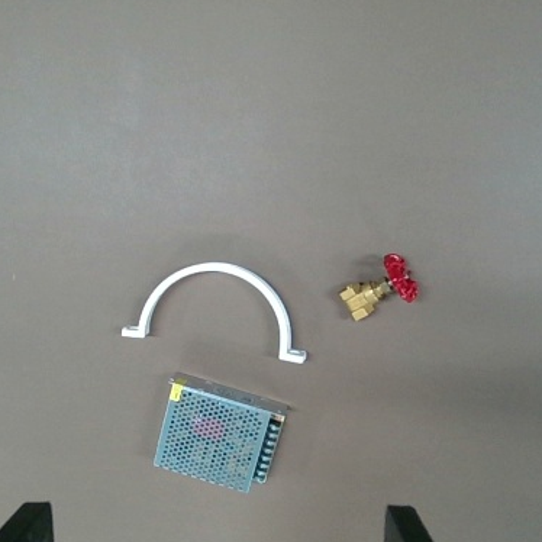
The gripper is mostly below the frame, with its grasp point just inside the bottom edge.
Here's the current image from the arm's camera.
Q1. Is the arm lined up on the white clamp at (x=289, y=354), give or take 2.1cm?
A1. no

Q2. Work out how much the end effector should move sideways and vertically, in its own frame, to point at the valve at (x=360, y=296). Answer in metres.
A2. In the gripper's own frame, pointing the fingers straight at the valve at (x=360, y=296) calls for a shift of 0.118m right and 0.054m up.

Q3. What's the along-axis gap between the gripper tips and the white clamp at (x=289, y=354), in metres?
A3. The approach depth from the fingertips to the white clamp at (x=289, y=354) is about 0.427m.

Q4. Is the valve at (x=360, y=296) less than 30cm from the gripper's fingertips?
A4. no

